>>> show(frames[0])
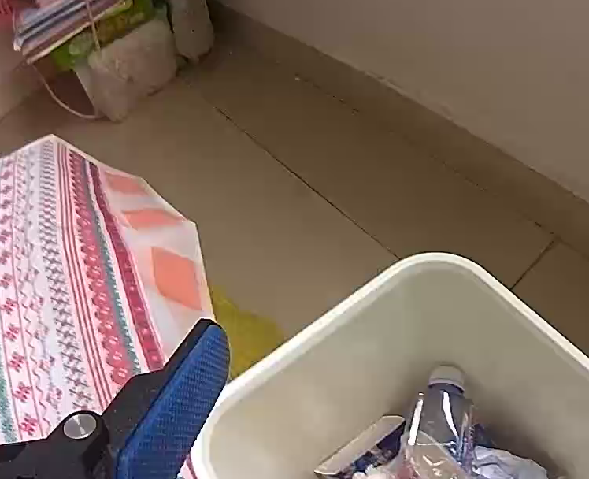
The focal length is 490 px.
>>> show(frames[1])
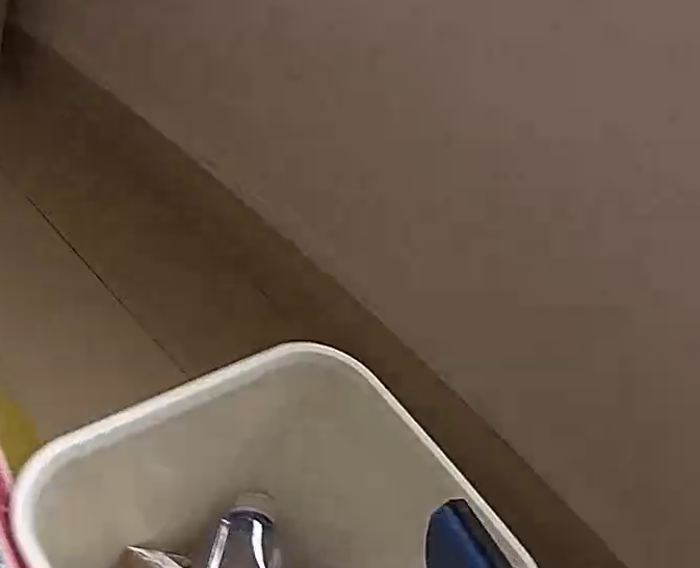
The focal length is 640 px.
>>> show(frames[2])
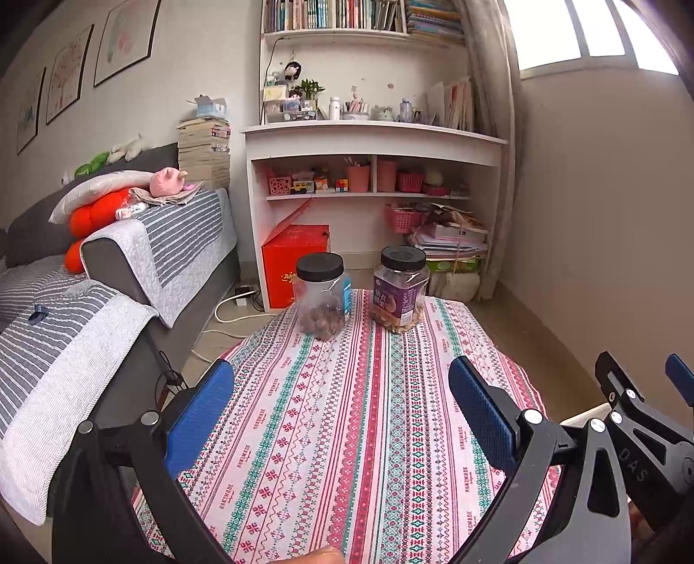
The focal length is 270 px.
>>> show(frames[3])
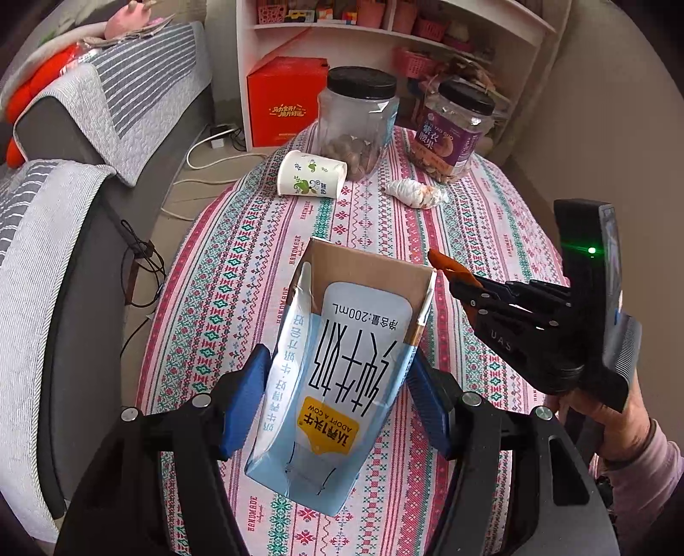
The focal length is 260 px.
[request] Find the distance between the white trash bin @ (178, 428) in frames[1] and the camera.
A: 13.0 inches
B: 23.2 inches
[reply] A
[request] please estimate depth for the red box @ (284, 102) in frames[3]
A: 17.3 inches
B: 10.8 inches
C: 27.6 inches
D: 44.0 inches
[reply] C
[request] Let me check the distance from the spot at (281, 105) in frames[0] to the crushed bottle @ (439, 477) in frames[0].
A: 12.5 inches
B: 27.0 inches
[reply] B
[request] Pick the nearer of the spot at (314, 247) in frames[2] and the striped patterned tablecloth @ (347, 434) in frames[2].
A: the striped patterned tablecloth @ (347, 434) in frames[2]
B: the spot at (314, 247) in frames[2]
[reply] A
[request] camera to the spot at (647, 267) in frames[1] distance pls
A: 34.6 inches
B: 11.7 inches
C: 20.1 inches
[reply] C
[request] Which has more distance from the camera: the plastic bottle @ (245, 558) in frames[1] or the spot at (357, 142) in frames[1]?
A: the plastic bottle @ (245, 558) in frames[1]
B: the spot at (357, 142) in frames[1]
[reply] B
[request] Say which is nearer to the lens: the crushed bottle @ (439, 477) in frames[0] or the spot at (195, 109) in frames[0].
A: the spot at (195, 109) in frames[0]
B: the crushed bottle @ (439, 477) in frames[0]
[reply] B
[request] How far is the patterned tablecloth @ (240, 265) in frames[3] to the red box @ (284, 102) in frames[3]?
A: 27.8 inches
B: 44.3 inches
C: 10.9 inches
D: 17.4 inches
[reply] A
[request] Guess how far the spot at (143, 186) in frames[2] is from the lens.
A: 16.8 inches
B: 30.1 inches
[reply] B
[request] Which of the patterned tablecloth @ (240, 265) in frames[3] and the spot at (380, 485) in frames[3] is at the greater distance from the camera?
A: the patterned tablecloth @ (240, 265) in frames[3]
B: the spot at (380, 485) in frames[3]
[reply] A
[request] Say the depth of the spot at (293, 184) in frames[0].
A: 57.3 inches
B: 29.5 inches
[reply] B
